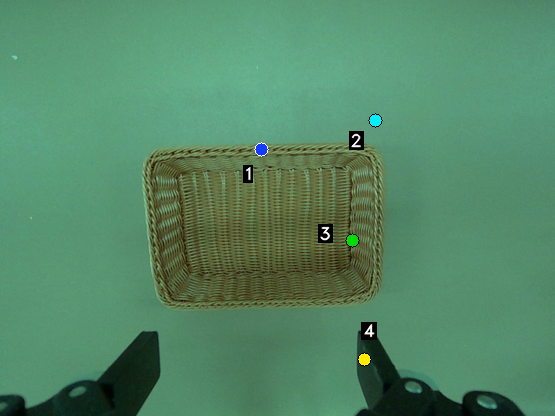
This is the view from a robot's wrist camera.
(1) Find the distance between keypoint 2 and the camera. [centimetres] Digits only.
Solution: 52.0
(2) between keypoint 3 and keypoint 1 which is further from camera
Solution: keypoint 3
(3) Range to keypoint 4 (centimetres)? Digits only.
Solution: 13.5
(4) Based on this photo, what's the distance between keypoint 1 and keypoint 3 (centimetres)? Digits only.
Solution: 21.1
